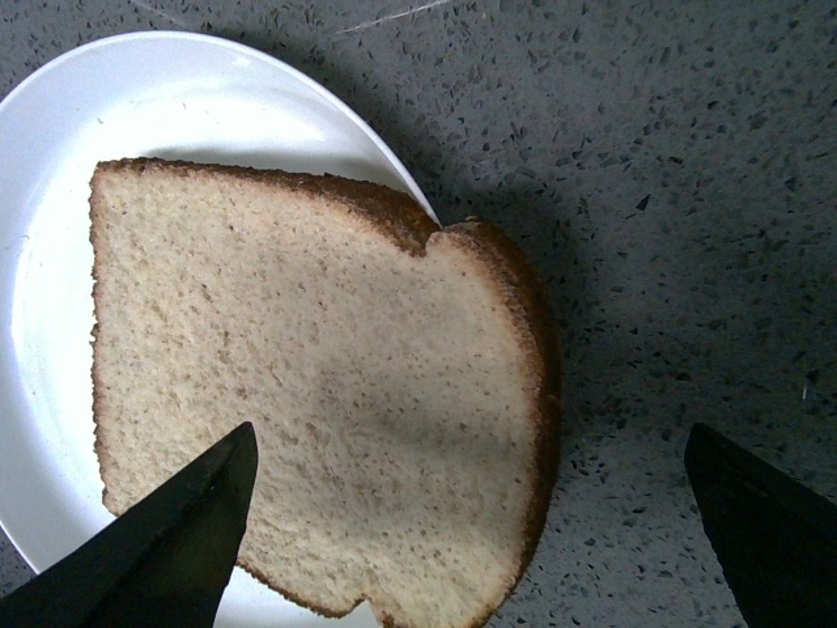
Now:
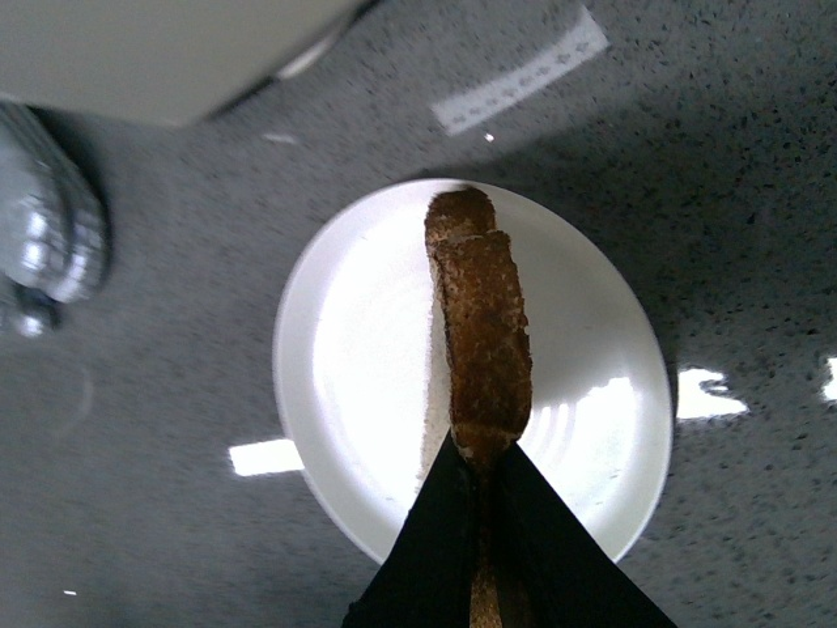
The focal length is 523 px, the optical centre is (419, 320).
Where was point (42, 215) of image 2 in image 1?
out of view
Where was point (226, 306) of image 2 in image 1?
out of view
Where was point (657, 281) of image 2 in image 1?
hidden
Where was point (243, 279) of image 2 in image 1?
out of view
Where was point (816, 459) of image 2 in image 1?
[648, 545]
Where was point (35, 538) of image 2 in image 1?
out of view
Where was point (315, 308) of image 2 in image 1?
[9, 207]
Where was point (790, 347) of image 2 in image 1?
[652, 393]
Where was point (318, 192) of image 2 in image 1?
[40, 24]
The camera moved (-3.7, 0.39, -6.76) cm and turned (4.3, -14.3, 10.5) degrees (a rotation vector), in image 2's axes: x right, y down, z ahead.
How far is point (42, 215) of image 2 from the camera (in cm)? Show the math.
Match in image 1: out of view, so can't triangulate
Depth ≈ 31.7 cm
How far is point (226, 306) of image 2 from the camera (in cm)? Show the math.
Match in image 1: out of view, so can't triangulate
Depth ≈ 30.9 cm
